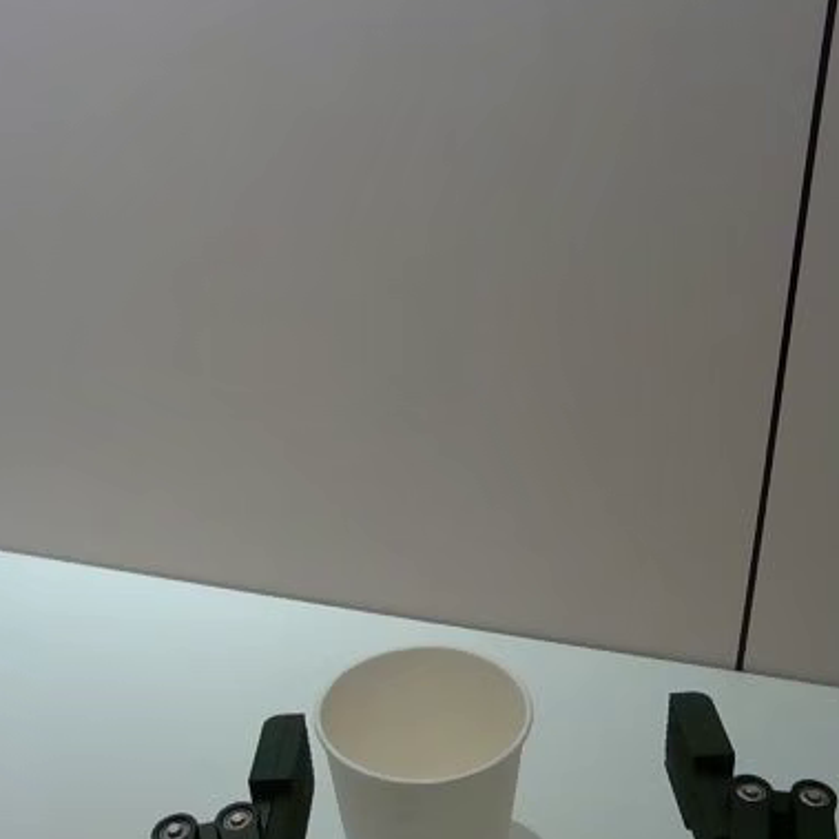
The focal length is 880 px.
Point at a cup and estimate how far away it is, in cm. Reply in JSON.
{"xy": [421, 727], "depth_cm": 40.2}
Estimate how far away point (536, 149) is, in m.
0.476
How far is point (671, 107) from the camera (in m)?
0.448
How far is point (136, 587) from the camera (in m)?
0.659
